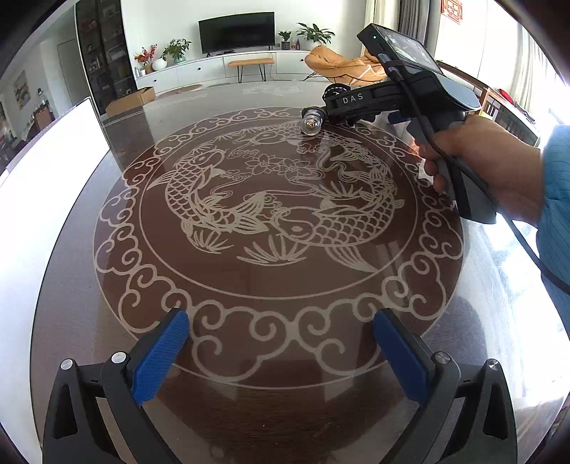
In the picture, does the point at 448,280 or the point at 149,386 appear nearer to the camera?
the point at 149,386

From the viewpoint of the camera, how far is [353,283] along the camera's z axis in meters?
0.13

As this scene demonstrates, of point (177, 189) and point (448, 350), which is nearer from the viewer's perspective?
point (448, 350)

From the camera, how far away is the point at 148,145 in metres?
0.24

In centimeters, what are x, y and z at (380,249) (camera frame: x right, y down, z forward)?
(7.1, 0.1, 14.2)

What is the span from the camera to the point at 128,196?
0.586 feet

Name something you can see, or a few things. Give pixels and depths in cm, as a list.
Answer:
- bottle [312,121]: 21.4 cm

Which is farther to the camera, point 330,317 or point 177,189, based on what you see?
point 177,189

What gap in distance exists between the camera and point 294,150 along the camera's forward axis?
210 mm

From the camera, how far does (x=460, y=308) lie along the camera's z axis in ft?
0.37

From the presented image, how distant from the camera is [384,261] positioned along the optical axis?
136 mm

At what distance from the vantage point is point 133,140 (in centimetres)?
25.8

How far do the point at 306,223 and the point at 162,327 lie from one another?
114 mm

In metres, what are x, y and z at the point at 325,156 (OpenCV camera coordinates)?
(0.047, -0.092, 0.204)

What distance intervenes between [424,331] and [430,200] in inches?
5.13

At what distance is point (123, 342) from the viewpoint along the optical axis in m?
0.10

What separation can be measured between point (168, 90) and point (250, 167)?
299.6 cm

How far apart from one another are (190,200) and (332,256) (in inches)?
4.79
